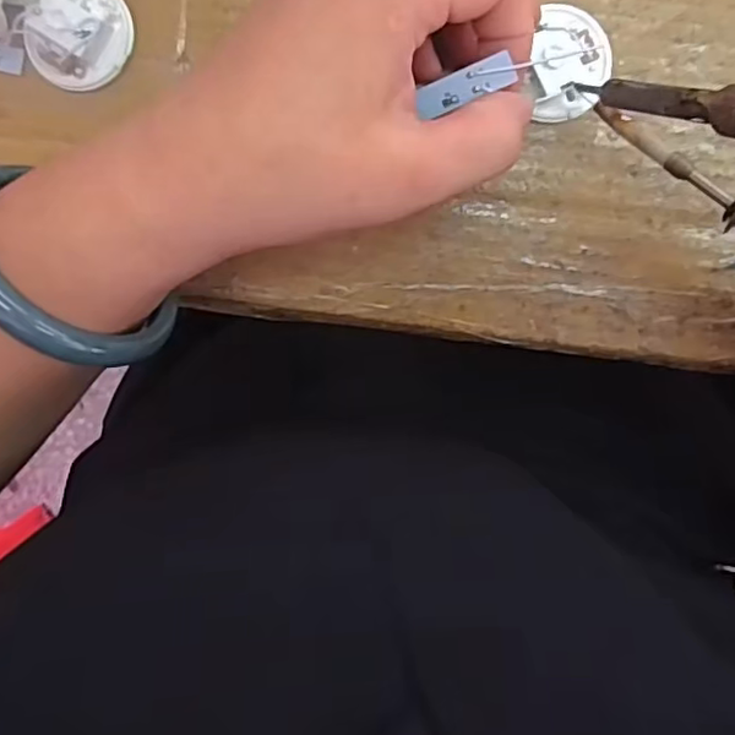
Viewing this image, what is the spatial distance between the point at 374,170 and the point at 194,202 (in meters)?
0.045

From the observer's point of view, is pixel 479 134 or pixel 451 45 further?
pixel 451 45

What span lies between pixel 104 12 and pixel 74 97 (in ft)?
0.107

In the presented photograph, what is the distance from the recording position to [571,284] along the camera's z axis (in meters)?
0.249

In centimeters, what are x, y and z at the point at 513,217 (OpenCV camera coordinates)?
(5.2, -5.5, 24.5)

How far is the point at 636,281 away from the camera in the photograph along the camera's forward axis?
24.8 centimetres

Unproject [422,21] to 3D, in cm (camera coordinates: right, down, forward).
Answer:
(1.4, -9.0, 17.0)

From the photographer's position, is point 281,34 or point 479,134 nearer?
point 281,34

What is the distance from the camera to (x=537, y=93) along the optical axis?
0.222 meters

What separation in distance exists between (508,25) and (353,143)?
0.214 feet

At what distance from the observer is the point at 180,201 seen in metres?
0.174

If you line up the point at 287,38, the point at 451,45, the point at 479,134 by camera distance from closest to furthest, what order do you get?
the point at 287,38 < the point at 479,134 < the point at 451,45

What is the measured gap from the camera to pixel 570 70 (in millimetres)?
216

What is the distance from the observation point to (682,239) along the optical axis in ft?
0.796

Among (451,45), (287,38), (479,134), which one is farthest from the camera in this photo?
(451,45)

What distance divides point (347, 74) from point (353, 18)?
0.013 meters

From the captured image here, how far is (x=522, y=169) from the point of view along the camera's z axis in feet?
0.787

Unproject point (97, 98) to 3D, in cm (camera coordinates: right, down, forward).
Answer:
(-9.6, -9.8, 24.3)

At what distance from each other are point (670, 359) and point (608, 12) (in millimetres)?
122

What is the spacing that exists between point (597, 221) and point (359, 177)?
4.28 inches

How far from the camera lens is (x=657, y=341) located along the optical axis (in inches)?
9.93

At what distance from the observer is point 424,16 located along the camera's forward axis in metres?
0.170
